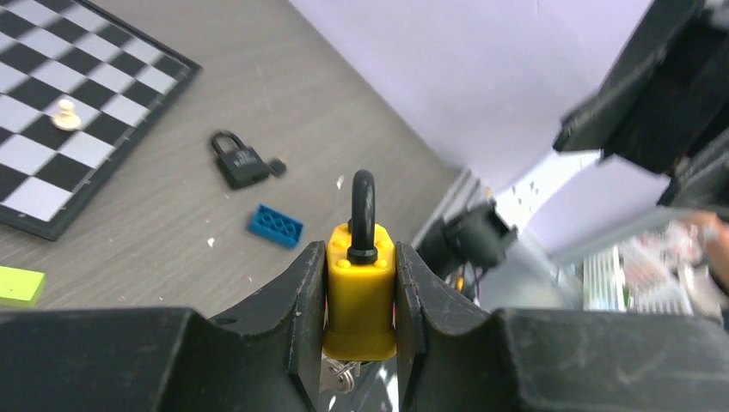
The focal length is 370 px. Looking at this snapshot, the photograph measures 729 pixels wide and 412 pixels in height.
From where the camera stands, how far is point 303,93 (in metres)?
0.670

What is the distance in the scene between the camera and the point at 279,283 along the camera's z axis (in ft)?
0.332

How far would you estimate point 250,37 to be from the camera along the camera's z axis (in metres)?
0.670

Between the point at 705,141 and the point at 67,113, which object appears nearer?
the point at 705,141

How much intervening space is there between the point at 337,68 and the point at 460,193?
1.207ft

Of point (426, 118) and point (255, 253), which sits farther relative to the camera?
point (426, 118)

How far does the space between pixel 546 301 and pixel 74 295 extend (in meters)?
0.760

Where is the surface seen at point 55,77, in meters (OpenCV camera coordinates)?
(-0.343, -0.144, 0.408)

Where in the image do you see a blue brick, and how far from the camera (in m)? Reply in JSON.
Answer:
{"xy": [275, 226], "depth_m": 0.464}

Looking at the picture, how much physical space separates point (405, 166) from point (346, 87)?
0.203 m

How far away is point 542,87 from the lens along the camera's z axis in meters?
0.678

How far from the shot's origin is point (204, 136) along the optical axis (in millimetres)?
501

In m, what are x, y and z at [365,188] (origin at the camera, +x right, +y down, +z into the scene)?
(0.000, -0.006, 0.125)

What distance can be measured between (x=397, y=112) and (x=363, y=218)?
28.77 inches

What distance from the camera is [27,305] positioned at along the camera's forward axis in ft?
1.001

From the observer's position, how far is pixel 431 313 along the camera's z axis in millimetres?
79

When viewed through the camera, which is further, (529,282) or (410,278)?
(529,282)

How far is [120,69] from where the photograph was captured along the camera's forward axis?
46.0 centimetres
